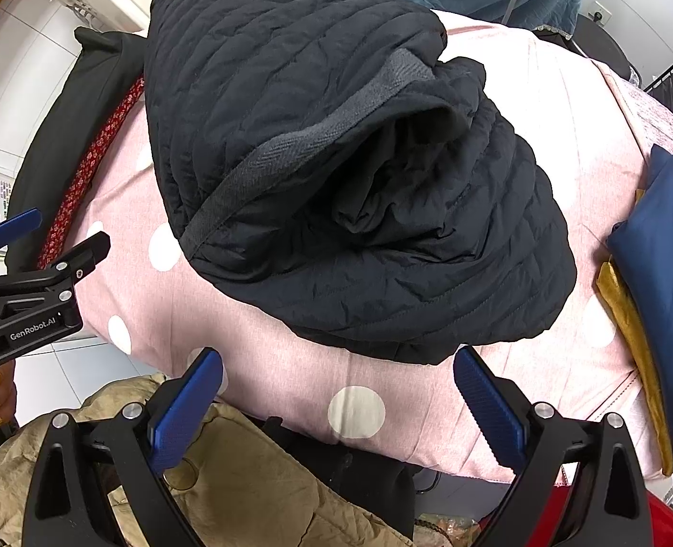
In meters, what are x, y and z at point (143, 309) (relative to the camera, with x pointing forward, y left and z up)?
(0.367, 0.286, -0.054)

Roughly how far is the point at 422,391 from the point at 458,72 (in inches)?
11.84

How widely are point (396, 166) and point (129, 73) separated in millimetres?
528

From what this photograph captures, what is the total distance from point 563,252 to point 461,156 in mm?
101

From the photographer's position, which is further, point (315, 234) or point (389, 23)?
point (315, 234)

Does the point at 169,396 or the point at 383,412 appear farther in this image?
the point at 383,412

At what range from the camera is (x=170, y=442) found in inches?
2.52

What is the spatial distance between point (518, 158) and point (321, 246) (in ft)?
0.512

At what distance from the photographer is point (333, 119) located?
3.48 inches

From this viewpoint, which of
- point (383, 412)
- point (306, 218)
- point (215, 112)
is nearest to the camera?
point (215, 112)

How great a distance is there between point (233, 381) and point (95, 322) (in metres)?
0.321

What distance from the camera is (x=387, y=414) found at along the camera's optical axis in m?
0.304

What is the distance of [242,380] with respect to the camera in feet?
1.093

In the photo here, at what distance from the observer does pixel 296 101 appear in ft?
0.320

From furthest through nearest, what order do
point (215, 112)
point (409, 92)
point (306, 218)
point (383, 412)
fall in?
point (383, 412), point (306, 218), point (215, 112), point (409, 92)

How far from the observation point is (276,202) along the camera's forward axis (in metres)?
0.127

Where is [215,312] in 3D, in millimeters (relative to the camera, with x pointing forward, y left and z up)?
(345, 152, -49)

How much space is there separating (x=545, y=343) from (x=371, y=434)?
0.756ft

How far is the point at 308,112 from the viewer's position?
0.322 feet

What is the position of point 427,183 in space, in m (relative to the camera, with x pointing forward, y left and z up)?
(0.141, -0.047, 0.046)

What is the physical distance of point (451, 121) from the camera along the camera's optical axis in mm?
91

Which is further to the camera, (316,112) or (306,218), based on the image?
(306,218)

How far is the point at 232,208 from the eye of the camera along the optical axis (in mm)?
139
